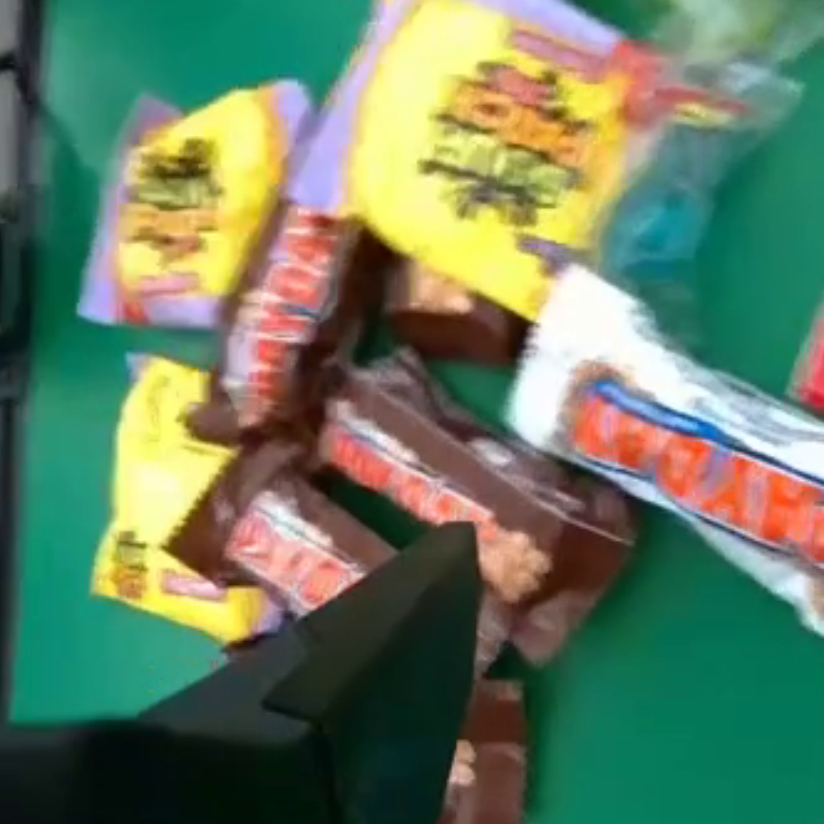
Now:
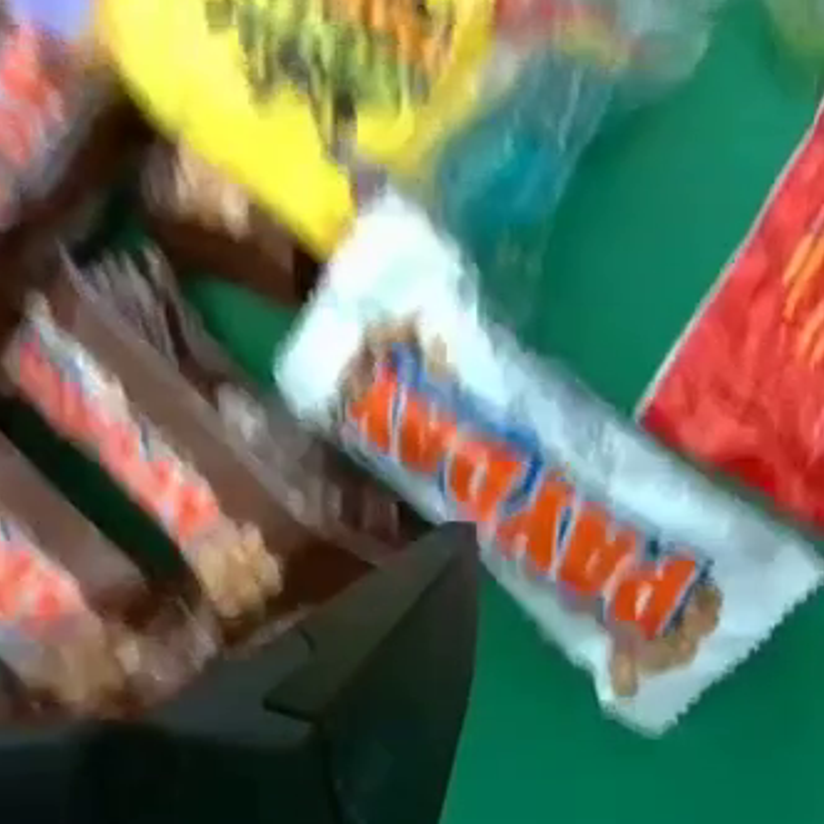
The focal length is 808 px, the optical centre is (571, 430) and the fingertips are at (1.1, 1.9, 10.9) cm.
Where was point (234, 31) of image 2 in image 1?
[437, 175]
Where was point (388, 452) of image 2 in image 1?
[607, 461]
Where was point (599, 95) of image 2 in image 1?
[718, 151]
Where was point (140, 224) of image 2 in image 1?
[389, 333]
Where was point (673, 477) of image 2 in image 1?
out of view
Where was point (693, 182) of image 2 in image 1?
[808, 200]
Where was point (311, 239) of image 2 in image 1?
[517, 312]
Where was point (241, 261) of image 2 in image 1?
[468, 340]
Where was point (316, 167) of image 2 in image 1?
[512, 258]
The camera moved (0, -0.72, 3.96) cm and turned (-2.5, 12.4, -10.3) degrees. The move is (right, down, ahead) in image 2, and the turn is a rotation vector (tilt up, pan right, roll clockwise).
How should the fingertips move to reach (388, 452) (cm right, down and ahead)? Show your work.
Match in image 1: (607, 461)
Lens distortion: small
Without the rotation = (607, 461) rotated by (2.5, -12.4, 10.3) degrees = (429, 416)
Disparity in x = 429 - 388 = 41 px
Pixels from centre = 429 - 571 = -142 px
Depth = (focal length * move right - pixels from centre * move ahead) / disparity = (808 * 0 - (-142) * 3.96) / 41 = (0 - (-562.32)) / 41 = 562.32 / 41 = 13.7 cm
Right of the camera = (x - centre x) * depth / focal length = (388 - 571) * 13.7 / 808 = -3.1 cm
Down from the camera = (y - centre y) * depth / focal length = (452 - 430) * 13.7 / 808 = 0.4 cm
From the fingertips = (right, down, depth) - fingertips = (-3.1, 0.4, 13.7) - (1.1, 1.9, 10.9) = (-4.2, -1.5, 2.8) cm
Between the fingers? no
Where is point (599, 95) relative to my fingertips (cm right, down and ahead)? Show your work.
Match in image 1: (718, 151)
Lens distortion: small
Without the rotation = (718, 151) rotated by (2.5, -12.4, 10.3) degrees = (593, 133)
Disparity in y = 133 - 95 = 38 px
Pixels from centre = 133 - 430 = -297 px
Depth = (focal length * move down - pixels from centre * move ahead) / disparity = (808 * (-0.72) - (-297) * 3.96) / 38 = (-581.76 - (-1176.12)) / 38 = 594.36 / 38 = 15.6 cm
Right of the camera = (x - centre x) * depth / focal length = (599 - 571) * 15.6 / 808 = 0.5 cm
Down from the camera = (y - centre y) * depth / focal length = (95 - 430) * 15.6 / 808 = -6.5 cm
From the fingertips = (right, down, depth) - fingertips = (0.5, -6.5, 15.6) - (1.1, 1.9, 10.9) = (-0.6, -8.4, 4.7) cm
Between the fingers? no
